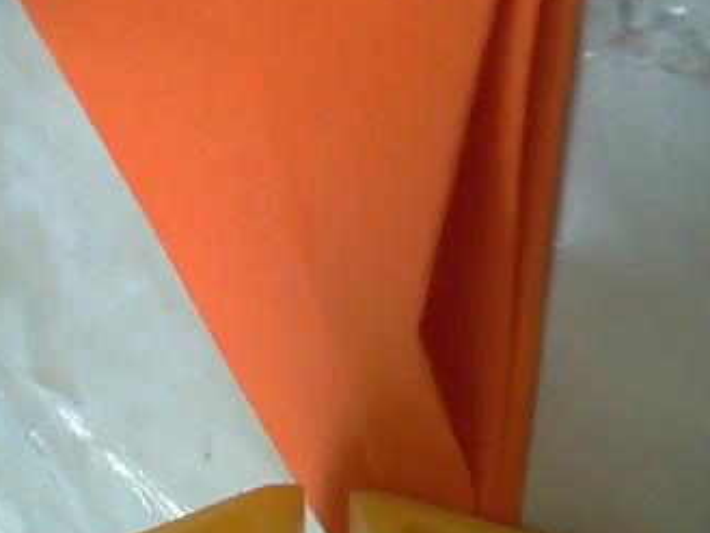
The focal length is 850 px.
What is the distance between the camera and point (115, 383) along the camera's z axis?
12.1cm

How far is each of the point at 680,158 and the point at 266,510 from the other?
50mm

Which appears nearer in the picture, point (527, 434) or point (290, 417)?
point (527, 434)

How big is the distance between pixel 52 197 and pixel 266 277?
43 mm

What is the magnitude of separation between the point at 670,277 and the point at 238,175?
1.78 inches

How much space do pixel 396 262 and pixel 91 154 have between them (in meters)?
0.05

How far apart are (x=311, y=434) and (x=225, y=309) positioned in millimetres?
17

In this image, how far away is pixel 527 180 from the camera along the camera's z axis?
2.62 inches

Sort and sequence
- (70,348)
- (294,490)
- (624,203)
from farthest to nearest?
(70,348) → (294,490) → (624,203)

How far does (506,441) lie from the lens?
0.08m

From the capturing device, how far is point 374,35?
0.07 metres

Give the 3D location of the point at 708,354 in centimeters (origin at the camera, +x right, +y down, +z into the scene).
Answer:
(2.5, 0.6, 6.2)

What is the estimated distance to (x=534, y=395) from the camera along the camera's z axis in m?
0.07

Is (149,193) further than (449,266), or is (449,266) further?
(149,193)

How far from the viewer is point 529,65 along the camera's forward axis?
0.206ft

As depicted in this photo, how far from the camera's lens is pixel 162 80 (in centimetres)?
9.2

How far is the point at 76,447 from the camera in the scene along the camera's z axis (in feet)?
0.44

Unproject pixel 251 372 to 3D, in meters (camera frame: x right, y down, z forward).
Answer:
(-0.012, 0.012, 0.098)

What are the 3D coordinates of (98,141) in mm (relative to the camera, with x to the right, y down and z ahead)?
(-32, -16, 105)

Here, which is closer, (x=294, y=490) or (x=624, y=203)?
(x=624, y=203)

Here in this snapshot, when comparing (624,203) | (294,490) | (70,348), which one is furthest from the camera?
(70,348)

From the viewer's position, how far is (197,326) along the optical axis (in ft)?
0.34
